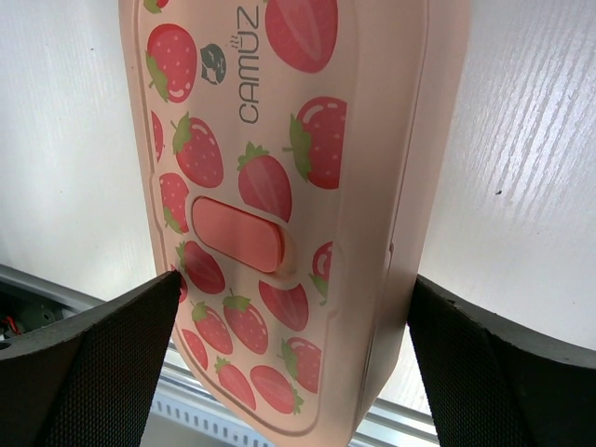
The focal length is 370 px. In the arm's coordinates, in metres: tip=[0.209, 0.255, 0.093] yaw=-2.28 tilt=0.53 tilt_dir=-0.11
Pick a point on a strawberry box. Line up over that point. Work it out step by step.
Strawberry box: pixel (292, 118)
Where the gripper would land: (288, 276)
Offset right in the image ~ 0.010 m
Offset up in the image ~ 0.067 m
Image right, in the arm's axes = (cos(yaw), sin(yaw)) = (cos(-2.28), sin(-2.28)) = (-0.651, -0.759)
Image up, in the arm's axes = (-sin(yaw), cos(yaw)) = (0.759, -0.651)
Move = offset right * image right + offset up * image up = 0.010 * (-0.651, -0.759) + 0.067 * (0.759, -0.651) = (0.044, -0.051) m
New position = tip + move = (0.209, 0.255) + (0.044, -0.051) = (0.253, 0.204) m
Length of the move = sqrt(0.044**2 + (-0.051)**2) = 0.067 m
Lined up already (within 0.02 m)? 0.067 >= 0.02, so no
